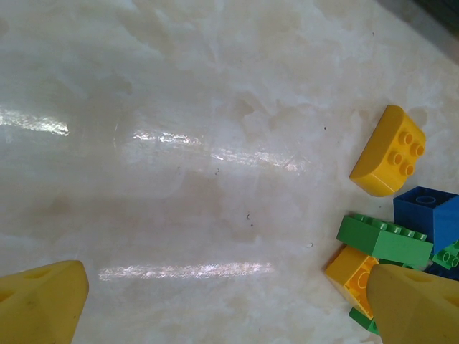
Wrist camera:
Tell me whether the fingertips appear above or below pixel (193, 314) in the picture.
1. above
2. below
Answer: 1
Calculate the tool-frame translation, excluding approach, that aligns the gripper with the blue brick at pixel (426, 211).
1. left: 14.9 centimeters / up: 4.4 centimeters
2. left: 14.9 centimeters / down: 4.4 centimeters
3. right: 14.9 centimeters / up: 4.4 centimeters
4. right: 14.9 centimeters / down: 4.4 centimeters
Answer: 4
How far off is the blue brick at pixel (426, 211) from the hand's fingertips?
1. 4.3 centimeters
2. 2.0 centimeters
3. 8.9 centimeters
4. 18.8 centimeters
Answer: 4
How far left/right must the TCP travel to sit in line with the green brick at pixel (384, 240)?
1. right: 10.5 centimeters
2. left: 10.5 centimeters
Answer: 1
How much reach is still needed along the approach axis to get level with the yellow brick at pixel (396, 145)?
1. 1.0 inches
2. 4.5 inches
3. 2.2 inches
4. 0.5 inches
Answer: 2
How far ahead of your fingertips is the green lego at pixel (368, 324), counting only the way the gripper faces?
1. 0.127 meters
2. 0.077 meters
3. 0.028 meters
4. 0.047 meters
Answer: 2
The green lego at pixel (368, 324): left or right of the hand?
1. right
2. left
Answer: 1
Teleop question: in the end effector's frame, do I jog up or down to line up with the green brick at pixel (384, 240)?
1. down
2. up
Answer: 1
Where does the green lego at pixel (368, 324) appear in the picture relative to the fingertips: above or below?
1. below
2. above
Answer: 1
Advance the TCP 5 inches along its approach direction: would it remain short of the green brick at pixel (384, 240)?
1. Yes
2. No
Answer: 2
